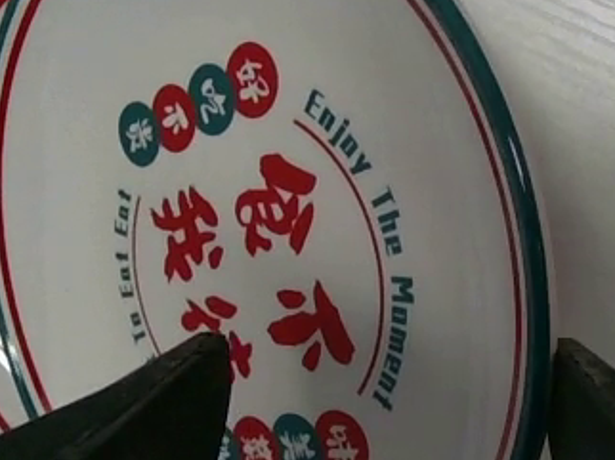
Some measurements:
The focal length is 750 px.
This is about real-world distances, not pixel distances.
What's the distance between point (48, 323) and point (184, 90)?
Answer: About 9.1 cm
Point (554, 159) or point (583, 424): which one is nearer the camera?
Answer: Point (583, 424)
At what distance from the camera does point (12, 90) appear?
Answer: About 22.9 cm
Depth reading at point (46, 151)?
Answer: About 23.4 cm
